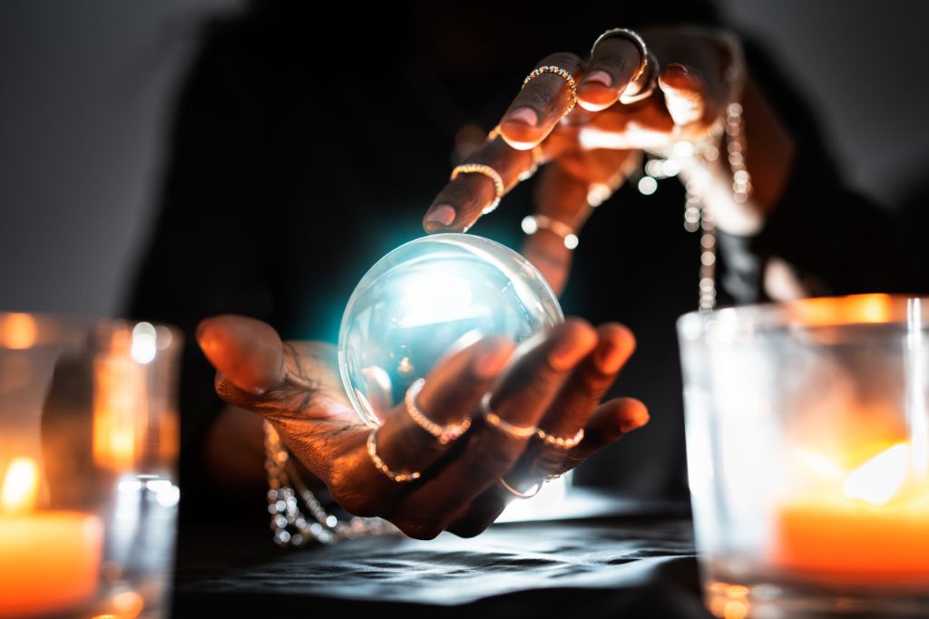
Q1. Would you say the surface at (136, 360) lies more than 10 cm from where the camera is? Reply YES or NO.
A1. YES

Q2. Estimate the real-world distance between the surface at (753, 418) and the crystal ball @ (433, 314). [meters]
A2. 0.122

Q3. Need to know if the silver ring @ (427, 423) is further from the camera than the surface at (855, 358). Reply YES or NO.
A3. YES

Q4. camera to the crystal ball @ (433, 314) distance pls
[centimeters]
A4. 42.4

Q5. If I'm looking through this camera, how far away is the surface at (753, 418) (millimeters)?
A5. 349

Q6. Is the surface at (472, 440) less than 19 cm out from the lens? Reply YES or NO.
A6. NO

